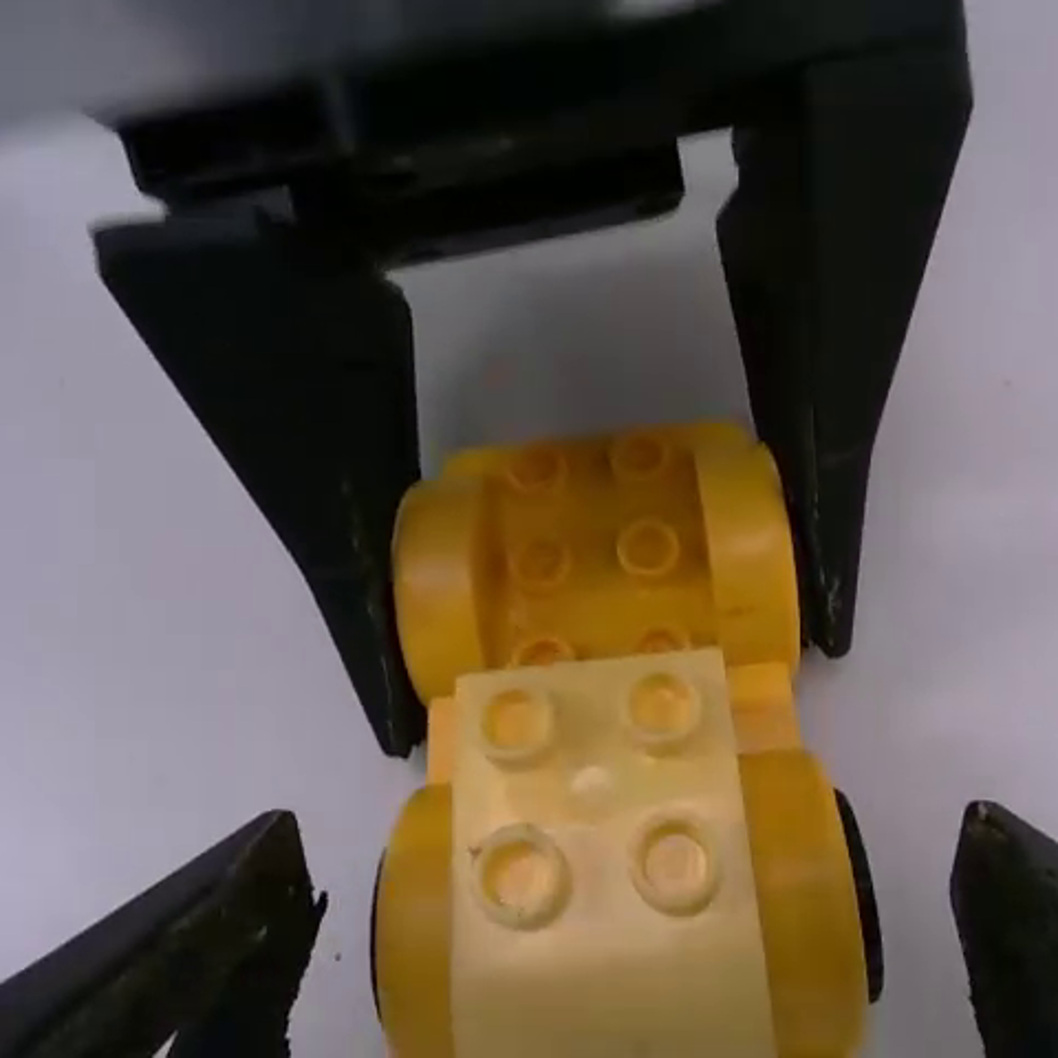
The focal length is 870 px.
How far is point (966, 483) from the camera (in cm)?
15.3
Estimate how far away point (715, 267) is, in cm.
18.1
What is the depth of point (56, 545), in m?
0.165
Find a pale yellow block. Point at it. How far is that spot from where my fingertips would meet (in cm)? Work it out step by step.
Where the fingertips would meet: at (632, 856), depth: about 9.5 cm
Pale yellow block: at (616, 948), depth: about 8.9 cm
Forward = object depth - fingertip depth = 8.9 - 9.5 = -0.6 cm
Right of the fingertips: about -0.2 cm
Down from the fingertips: about 0.7 cm
Total distance = sqrt(forward^2 + right^2 + down^2) = sqrt((-0.6)^2 + (-0.2)^2 + 0.7^2) = 0.9 cm
